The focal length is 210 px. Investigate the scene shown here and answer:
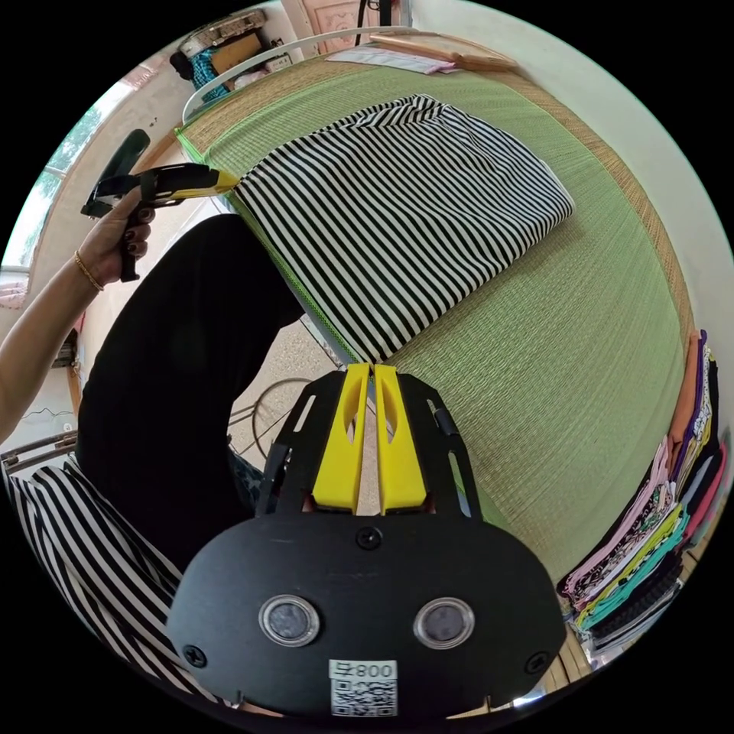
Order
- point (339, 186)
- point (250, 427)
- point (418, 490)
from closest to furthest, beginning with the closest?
point (418, 490), point (339, 186), point (250, 427)

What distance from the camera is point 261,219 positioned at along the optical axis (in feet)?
0.73

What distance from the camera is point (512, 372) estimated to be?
0.25 meters

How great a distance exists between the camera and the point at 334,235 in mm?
226

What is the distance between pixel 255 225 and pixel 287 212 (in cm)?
4.9

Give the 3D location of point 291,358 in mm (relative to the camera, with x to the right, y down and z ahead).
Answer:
(-370, -67, 945)

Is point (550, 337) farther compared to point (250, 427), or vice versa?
point (250, 427)

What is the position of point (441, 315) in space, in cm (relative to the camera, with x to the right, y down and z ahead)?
(8.2, -6.7, 24.0)

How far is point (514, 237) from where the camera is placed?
22.0cm

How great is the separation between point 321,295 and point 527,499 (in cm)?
41.6

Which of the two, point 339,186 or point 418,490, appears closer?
point 418,490

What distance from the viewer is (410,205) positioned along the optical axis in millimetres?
222

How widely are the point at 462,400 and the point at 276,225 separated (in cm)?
32.7

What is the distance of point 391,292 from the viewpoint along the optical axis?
236 mm

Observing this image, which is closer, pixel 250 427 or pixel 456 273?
pixel 456 273

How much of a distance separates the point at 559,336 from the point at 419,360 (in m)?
0.23

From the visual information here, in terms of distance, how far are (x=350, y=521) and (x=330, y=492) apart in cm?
1.4

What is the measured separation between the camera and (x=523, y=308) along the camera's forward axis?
246 millimetres

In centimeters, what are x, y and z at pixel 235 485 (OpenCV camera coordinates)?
(-21.9, 18.1, 27.6)

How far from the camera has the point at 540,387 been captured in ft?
0.81

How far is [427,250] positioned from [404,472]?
0.25 metres

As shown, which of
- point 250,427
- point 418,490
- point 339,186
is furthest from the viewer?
point 250,427

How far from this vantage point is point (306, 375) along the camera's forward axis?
3.121ft
